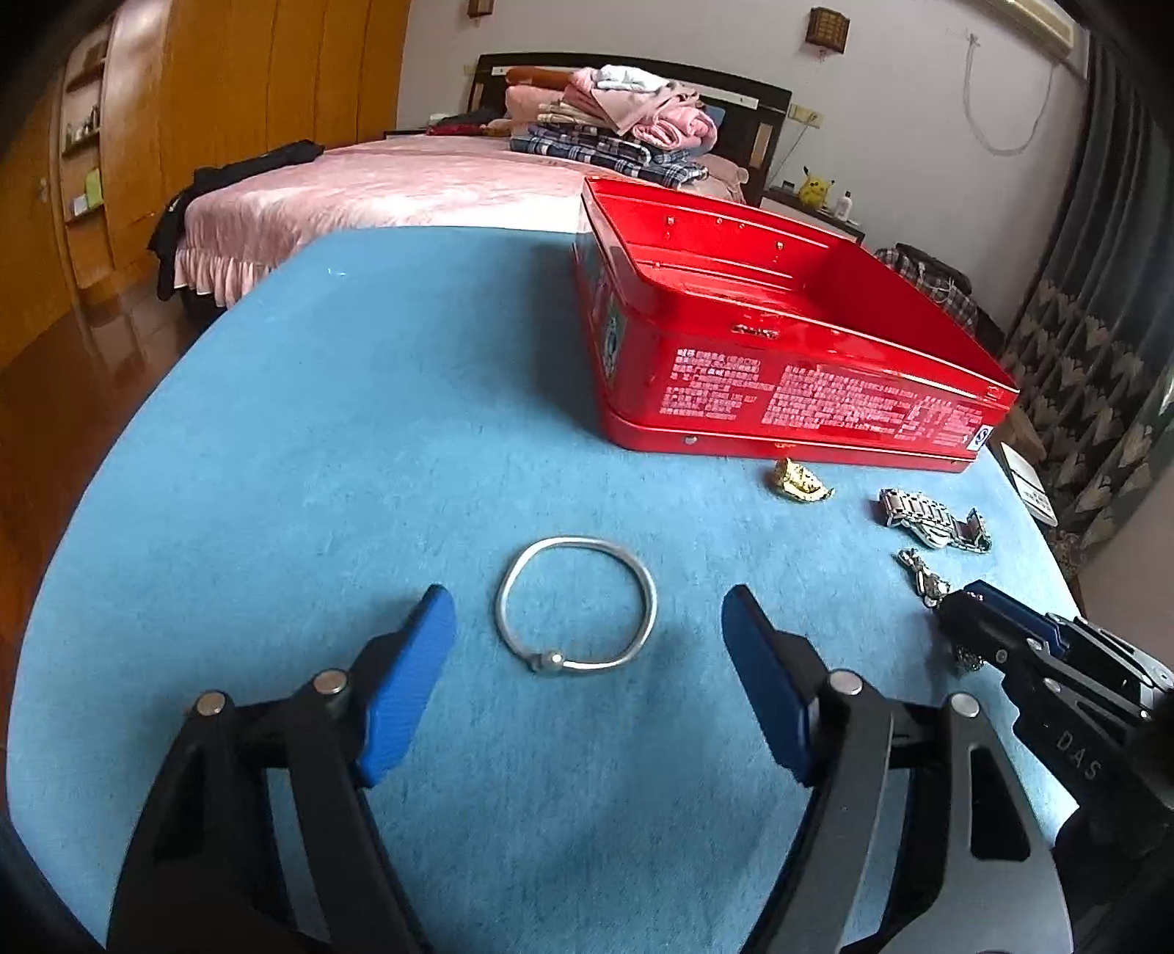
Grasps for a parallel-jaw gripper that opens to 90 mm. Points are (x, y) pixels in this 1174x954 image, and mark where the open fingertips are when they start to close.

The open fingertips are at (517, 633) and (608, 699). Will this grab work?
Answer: Yes

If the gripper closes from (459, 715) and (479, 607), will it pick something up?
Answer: No

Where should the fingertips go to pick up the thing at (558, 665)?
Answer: [[560, 712], [566, 623]]

